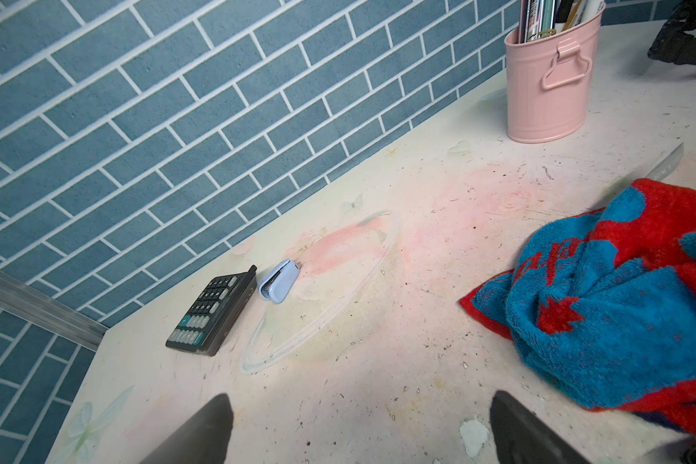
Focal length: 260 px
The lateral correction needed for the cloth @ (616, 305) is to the right.
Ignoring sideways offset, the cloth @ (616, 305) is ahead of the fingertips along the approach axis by 2.3 inches.
